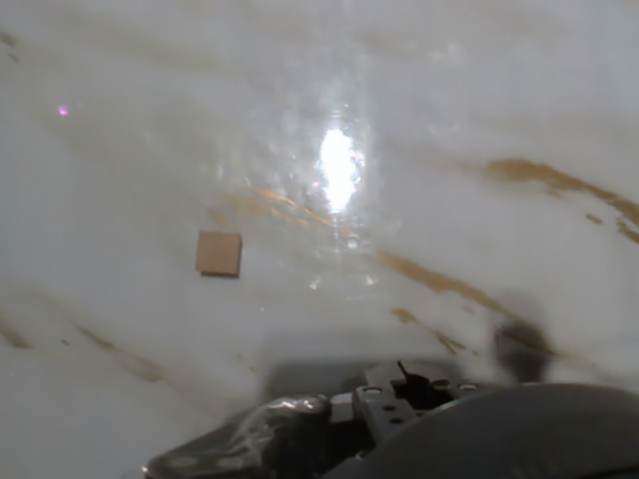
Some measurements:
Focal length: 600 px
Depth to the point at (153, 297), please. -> 12.1 inches
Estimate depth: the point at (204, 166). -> 12.2 inches
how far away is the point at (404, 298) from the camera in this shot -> 12.2 inches
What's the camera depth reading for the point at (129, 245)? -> 12.1 inches
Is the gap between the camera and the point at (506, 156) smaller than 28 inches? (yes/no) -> yes
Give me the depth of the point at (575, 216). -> 12.3 inches
